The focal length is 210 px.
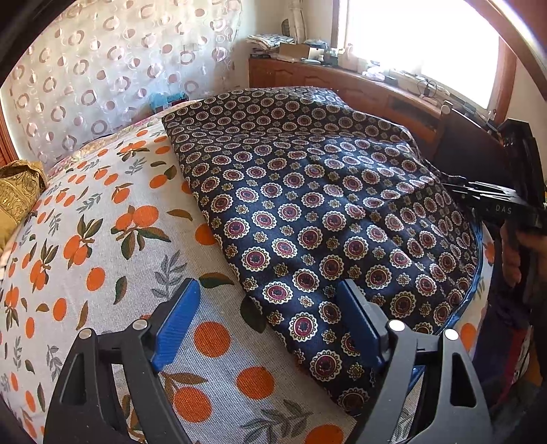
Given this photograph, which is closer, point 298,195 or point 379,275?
point 379,275

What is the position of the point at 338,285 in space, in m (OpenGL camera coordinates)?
(0.037, -0.029, -0.106)

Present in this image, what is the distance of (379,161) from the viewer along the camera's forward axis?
171 millimetres

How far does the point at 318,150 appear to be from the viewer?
0.582 ft

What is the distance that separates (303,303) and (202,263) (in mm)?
68

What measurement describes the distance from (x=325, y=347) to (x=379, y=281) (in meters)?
0.048

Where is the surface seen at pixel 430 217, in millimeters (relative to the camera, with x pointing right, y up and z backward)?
(135, 10, -137)

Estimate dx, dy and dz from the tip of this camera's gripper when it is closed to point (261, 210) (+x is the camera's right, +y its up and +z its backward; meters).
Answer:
(-0.005, 0.047, -0.005)

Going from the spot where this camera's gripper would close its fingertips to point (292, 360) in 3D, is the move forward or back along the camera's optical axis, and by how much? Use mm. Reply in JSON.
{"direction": "back", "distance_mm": 38}

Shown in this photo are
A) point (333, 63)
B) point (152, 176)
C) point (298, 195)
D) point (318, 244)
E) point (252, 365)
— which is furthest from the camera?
point (333, 63)

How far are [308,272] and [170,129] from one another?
23.4cm

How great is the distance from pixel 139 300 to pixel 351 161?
195 mm

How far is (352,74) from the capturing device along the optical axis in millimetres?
1052

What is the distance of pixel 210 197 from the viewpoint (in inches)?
5.66

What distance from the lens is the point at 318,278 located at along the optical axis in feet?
0.372

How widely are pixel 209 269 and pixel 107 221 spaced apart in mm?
116

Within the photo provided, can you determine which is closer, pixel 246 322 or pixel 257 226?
pixel 246 322

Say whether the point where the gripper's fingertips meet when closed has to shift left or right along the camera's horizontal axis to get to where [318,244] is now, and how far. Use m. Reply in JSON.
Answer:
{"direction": "right", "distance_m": 0.030}

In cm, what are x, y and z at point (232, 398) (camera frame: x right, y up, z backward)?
(-1.7, -8.2, -7.7)

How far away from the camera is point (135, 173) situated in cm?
19.5

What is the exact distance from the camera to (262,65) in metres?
1.527

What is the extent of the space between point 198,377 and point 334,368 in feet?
0.222

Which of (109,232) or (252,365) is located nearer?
(252,365)

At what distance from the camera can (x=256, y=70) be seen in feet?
5.295

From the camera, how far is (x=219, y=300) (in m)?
0.114

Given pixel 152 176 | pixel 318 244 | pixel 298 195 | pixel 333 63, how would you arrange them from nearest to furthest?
pixel 318 244
pixel 298 195
pixel 152 176
pixel 333 63

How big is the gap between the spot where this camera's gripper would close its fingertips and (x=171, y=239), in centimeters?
7.6
